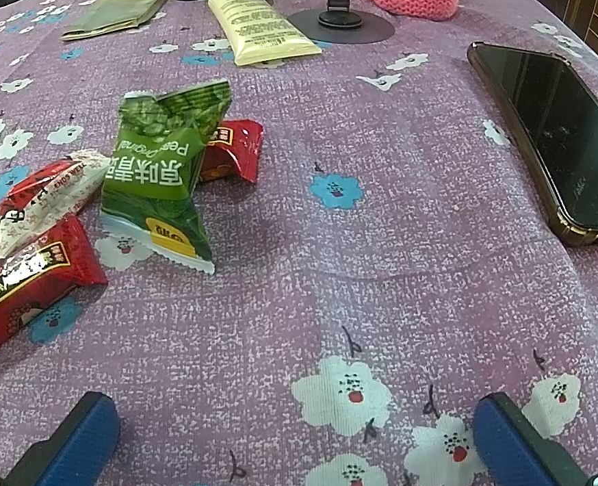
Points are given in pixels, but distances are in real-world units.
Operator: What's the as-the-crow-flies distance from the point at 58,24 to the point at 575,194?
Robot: roughly 46.6 centimetres
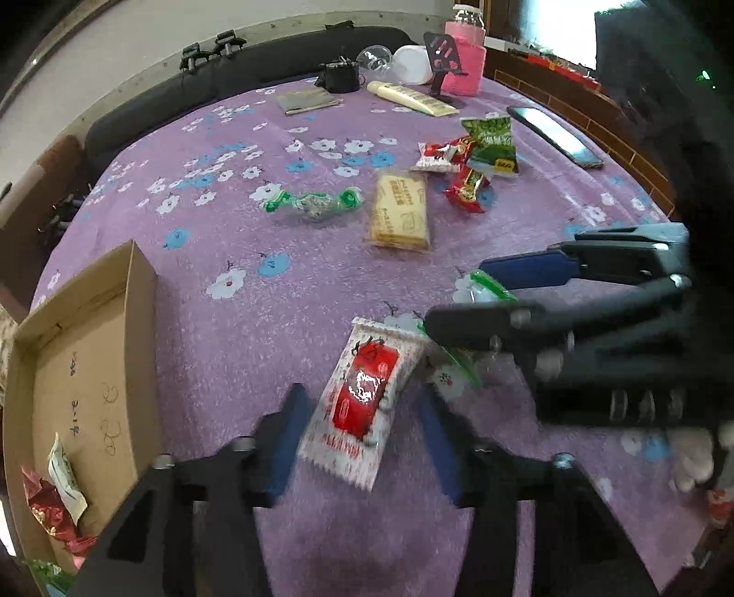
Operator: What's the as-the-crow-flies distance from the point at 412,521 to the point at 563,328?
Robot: roughly 9.7 centimetres
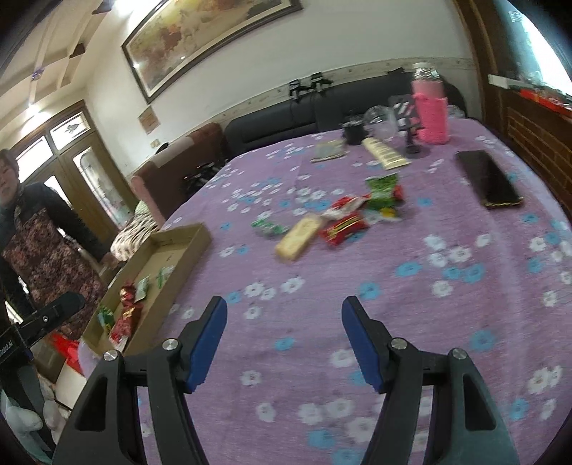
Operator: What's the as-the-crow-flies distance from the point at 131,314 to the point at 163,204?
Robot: roughly 129.9 centimetres
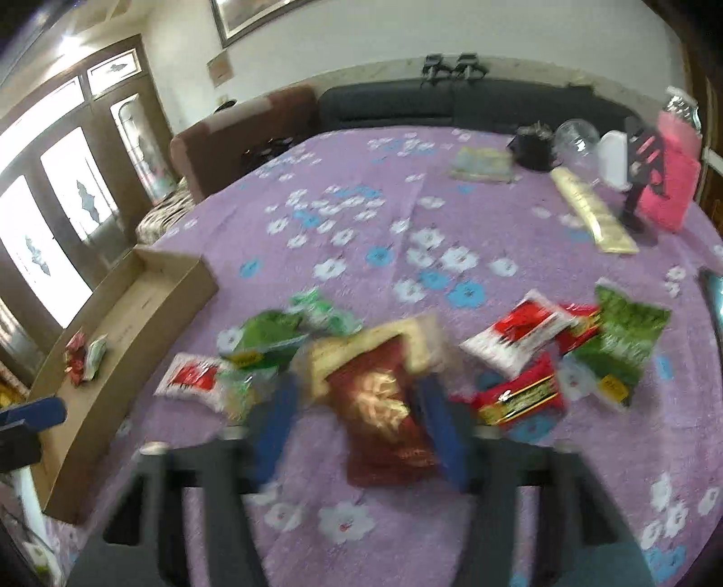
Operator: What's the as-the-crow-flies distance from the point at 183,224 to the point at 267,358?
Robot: roughly 36.6 centimetres
